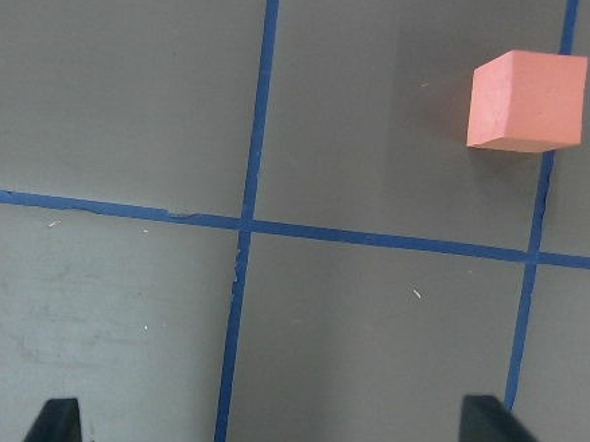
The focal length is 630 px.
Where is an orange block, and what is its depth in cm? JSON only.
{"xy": [528, 92], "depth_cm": 44.8}
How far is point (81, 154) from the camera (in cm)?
49.7
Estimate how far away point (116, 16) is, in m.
0.489
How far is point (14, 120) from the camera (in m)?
0.492
